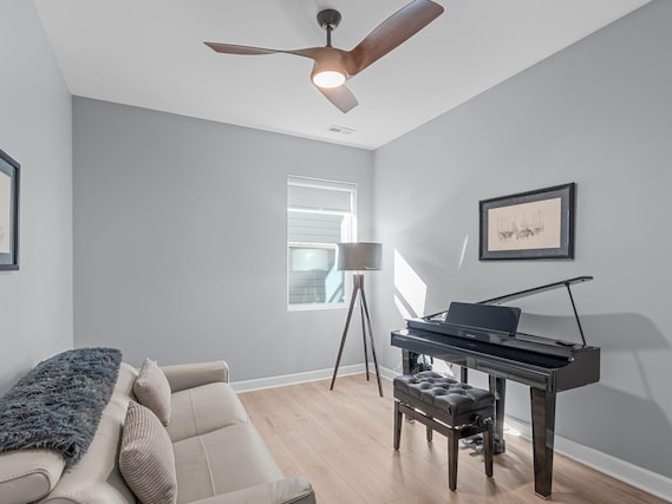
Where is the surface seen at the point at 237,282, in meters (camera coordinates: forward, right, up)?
(3.84, -1.03, -0.32)

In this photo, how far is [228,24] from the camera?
88.8 inches

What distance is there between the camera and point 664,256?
2117 mm

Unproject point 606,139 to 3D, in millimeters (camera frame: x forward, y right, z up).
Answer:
(2380, 1721, 715)

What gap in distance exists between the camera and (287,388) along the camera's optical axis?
3947 mm

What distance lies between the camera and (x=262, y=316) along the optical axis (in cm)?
397

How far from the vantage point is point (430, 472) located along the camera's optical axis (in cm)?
235

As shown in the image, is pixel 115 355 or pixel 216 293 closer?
pixel 115 355

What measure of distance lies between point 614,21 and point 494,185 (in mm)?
1245

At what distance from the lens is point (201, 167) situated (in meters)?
3.68

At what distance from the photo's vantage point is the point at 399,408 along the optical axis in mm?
2614

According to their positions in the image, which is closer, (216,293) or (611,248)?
(611,248)

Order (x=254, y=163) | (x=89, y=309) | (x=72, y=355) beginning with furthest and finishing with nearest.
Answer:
(x=254, y=163) → (x=89, y=309) → (x=72, y=355)

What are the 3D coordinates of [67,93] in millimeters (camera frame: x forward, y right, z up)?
(3009, -2232, 1317)

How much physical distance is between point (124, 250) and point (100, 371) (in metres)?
1.86

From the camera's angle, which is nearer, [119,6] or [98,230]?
[119,6]

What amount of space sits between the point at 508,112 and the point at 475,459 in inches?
103

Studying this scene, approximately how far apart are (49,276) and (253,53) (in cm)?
195

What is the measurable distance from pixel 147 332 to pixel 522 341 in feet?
10.3

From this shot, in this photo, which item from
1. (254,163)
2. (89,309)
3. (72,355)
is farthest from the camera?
(254,163)

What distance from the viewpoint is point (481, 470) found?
2.37 m

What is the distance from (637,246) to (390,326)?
2.56 meters

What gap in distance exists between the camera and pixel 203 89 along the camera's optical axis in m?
3.06
